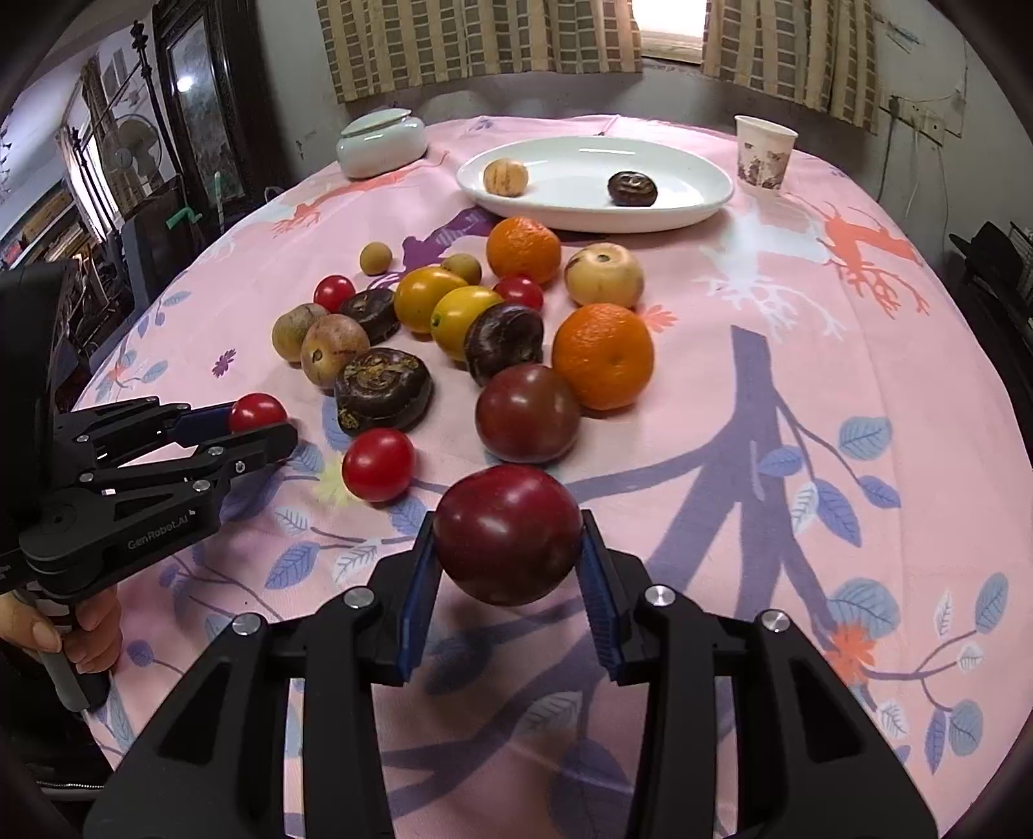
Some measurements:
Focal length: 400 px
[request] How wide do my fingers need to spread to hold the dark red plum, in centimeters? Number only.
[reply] 3.9
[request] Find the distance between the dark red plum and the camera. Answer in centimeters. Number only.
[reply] 9.4
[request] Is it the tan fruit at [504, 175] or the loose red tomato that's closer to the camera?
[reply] loose red tomato
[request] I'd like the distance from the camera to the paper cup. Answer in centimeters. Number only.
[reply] 28.2
